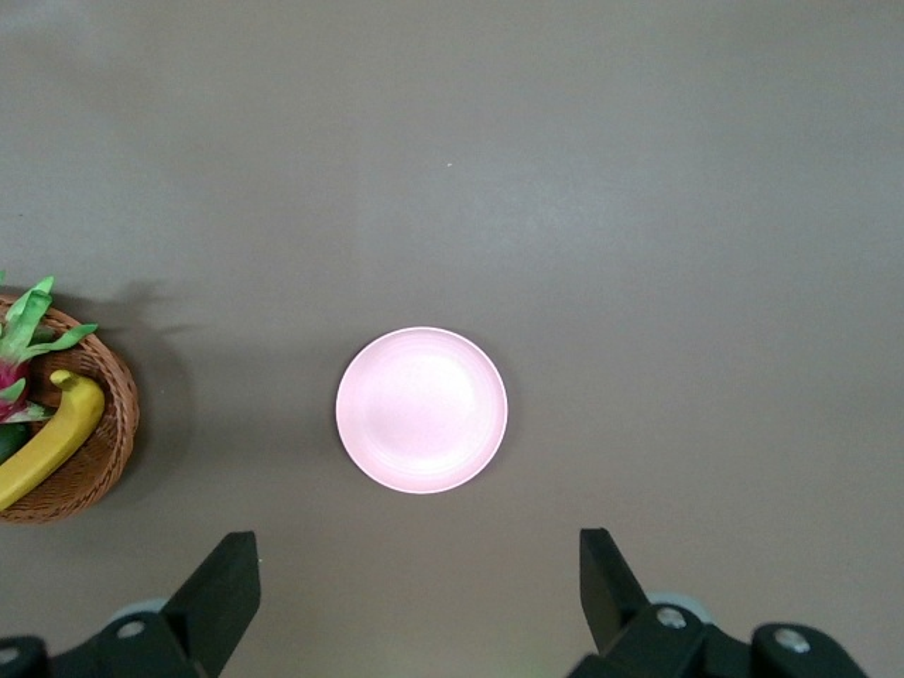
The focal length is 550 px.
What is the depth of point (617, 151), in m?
0.622
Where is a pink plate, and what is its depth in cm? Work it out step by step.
Pixel: (423, 410)
Endpoints: (335, 410), (507, 410)
Span in pixels = 507 - 335 = 172 px
True span: about 19.9 cm
Depth = focal length * true span / span in pixels = 550 * 19.9 / 172 = 63.6 cm
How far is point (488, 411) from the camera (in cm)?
64.3
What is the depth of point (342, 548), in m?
0.671
